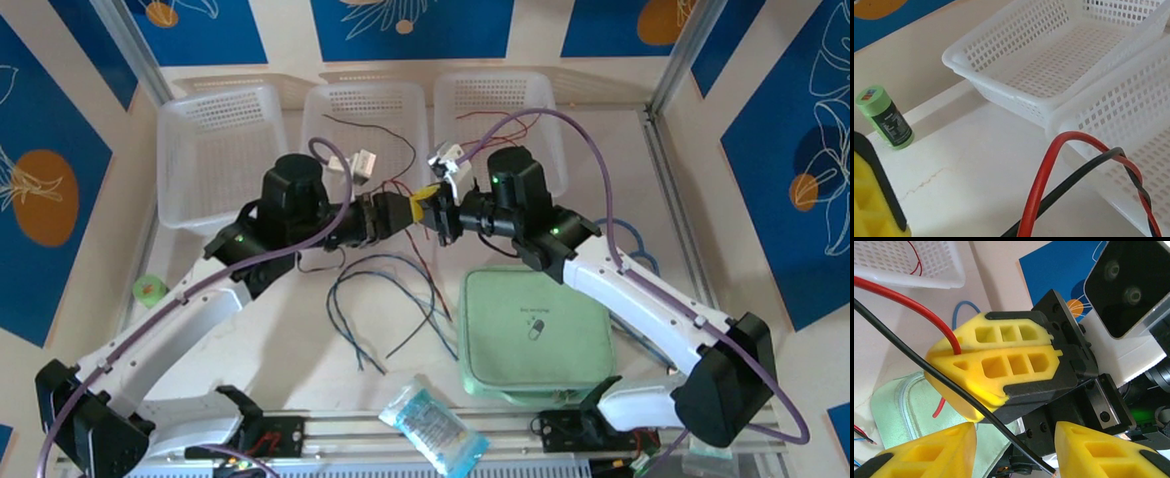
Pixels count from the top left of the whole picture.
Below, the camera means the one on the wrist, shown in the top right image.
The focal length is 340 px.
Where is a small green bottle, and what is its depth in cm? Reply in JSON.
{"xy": [885, 117], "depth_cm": 53.8}
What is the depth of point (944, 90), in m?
0.74
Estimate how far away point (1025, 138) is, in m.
0.53
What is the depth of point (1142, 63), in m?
0.42
